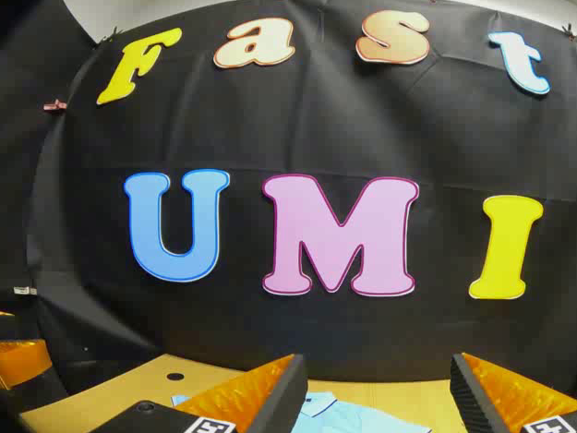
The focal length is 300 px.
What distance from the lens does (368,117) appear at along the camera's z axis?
0.668 metres

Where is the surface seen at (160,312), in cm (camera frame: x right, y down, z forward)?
(-41.2, 31.2, 80.7)

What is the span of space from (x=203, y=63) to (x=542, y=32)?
1153 millimetres

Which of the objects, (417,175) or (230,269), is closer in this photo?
(417,175)

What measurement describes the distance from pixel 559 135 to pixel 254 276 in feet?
3.098

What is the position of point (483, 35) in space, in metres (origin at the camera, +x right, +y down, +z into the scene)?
(0.541, -0.671, 0.617)

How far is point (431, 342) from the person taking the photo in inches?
25.10

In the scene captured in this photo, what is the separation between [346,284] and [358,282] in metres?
0.029

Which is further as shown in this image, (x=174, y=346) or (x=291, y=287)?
(x=174, y=346)

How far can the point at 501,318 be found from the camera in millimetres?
581

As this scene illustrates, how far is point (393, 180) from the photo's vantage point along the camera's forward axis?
0.643 m

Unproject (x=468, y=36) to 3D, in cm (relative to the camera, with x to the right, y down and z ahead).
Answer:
(48.6, -64.7, 62.6)

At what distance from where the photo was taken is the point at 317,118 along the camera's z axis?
2.261 feet

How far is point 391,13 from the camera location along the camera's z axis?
692mm

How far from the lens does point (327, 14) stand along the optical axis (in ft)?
2.362

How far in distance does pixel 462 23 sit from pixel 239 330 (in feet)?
4.077

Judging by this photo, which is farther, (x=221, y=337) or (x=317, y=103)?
(x=221, y=337)

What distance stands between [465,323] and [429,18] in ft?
3.427

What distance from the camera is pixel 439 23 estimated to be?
65.1 centimetres

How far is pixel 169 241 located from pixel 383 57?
791 millimetres

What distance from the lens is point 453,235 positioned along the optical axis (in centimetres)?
61.2
